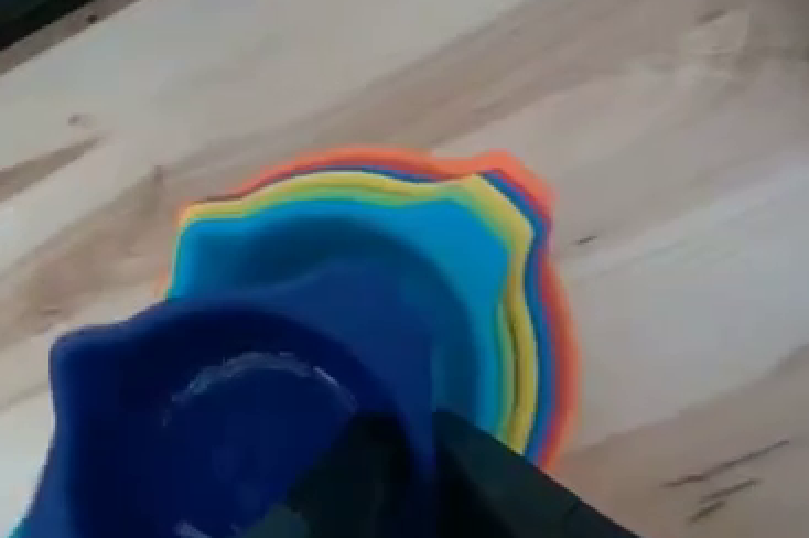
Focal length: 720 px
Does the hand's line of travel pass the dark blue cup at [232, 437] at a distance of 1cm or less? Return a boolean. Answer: false
